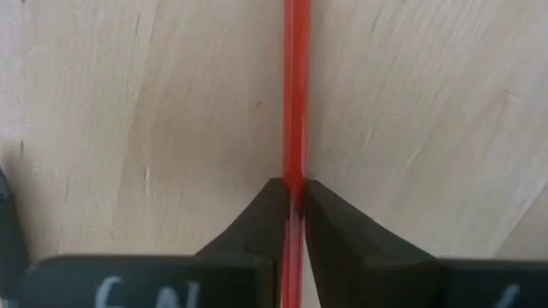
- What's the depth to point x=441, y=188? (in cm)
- 10.2 cm
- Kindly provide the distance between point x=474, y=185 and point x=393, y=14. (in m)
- 0.061 m
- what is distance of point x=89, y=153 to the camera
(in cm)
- 9.5 cm
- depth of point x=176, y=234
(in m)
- 0.106 m
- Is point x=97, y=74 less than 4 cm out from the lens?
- No
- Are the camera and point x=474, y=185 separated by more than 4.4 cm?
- Yes
